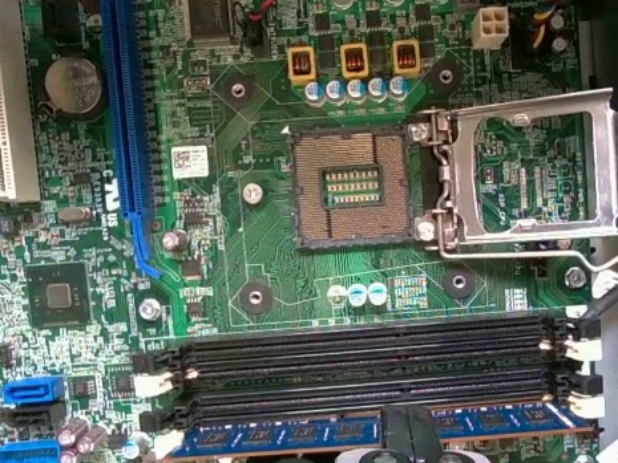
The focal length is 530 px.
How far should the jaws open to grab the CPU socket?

4.1 cm

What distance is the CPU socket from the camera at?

19.1 cm

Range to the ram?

17.6 cm

